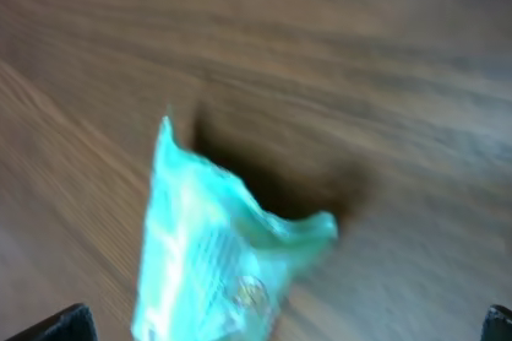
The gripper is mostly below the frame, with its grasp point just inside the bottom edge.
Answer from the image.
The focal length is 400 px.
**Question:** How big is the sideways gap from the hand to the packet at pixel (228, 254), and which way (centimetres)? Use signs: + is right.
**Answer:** -1.9

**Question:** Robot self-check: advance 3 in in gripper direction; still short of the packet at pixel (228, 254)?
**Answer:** No.

